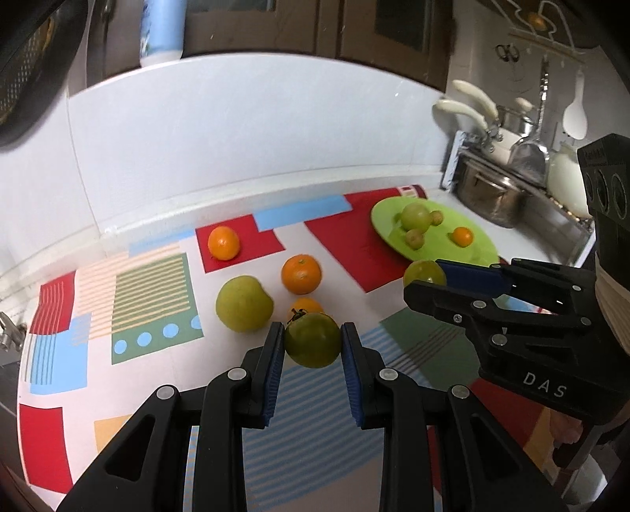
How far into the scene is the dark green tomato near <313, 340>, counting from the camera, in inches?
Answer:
4.2
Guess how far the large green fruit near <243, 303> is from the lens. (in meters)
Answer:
0.187
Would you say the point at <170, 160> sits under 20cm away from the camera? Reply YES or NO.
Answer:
NO
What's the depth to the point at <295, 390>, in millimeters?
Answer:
174
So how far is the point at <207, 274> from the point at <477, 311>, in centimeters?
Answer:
26.2
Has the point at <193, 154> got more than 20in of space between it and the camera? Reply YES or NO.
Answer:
NO
